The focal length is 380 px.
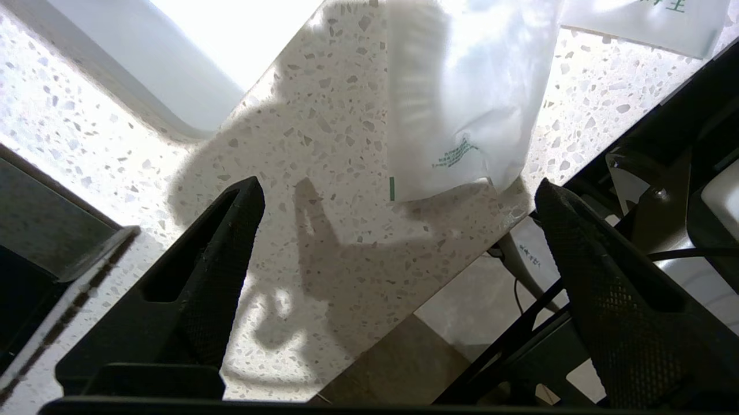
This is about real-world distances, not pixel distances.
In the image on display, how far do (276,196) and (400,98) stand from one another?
70 millimetres

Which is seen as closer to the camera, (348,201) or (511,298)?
(348,201)

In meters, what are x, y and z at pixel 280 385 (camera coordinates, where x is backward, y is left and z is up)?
(-0.211, 0.051, -0.097)

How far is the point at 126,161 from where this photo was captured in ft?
0.541

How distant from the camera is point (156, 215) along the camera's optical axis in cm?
17.4

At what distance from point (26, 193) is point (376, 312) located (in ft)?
0.535

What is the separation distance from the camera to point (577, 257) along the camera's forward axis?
10.9 centimetres

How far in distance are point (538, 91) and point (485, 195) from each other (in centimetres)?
5.0

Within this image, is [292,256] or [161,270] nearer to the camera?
[161,270]

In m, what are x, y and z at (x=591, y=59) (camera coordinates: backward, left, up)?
(-0.154, -0.090, 0.063)

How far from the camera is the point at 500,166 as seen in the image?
0.507 ft

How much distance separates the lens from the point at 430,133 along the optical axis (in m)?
0.152

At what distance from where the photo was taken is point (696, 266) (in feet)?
0.851

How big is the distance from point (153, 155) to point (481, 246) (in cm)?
15.5

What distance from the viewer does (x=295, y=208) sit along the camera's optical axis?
0.175 m

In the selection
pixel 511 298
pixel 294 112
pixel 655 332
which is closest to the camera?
pixel 655 332

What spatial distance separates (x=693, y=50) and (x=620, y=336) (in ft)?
0.429

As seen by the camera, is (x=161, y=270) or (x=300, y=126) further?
(x=300, y=126)

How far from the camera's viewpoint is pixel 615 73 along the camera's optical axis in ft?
0.512

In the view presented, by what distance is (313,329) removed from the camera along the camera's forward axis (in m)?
0.199

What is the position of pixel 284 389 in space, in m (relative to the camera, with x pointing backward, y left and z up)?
(-0.212, 0.048, -0.099)

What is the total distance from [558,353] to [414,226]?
20.1 centimetres

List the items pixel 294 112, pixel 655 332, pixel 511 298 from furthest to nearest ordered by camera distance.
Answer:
1. pixel 511 298
2. pixel 294 112
3. pixel 655 332
